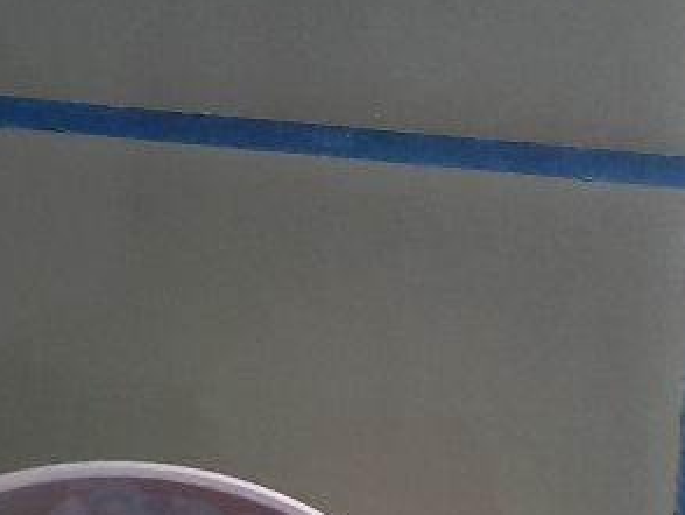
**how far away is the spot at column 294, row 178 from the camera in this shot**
13.6 inches, roughly.

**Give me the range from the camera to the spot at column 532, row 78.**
Maybe 13.6 inches.

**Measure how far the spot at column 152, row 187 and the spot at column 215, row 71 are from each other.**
That's roughly 1.7 inches.

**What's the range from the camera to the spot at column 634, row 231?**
Estimated at 13.5 inches.

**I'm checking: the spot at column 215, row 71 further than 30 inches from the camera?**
No

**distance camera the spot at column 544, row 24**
13.7 inches from the camera.

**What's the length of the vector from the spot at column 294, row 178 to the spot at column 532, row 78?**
Close to 3.2 inches.

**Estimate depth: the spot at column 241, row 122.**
13.7 inches.

